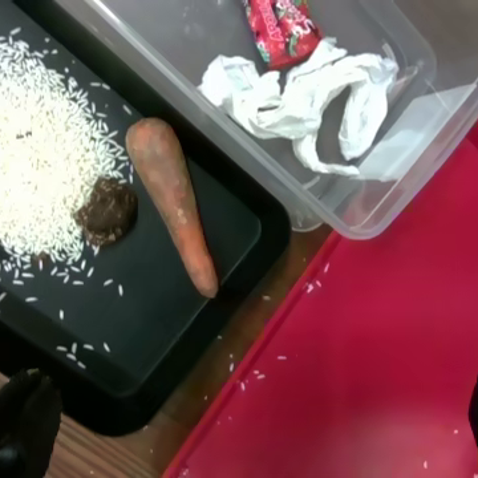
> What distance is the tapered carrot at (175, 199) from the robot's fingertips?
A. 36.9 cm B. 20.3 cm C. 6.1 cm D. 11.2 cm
B
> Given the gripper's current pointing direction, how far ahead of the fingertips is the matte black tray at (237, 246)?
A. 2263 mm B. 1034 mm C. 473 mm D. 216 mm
D
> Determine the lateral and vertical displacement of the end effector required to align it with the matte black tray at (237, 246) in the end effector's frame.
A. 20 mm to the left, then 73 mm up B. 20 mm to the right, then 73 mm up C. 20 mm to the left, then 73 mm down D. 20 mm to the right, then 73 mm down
C
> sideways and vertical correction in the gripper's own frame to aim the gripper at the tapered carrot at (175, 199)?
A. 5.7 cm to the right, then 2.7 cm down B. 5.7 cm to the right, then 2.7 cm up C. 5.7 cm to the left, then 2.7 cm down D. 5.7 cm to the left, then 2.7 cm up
C
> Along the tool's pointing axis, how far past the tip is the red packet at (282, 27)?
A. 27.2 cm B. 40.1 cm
A
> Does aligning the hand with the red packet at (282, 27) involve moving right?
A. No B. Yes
B
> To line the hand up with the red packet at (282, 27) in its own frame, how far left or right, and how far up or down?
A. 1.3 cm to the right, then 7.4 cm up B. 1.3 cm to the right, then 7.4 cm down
A
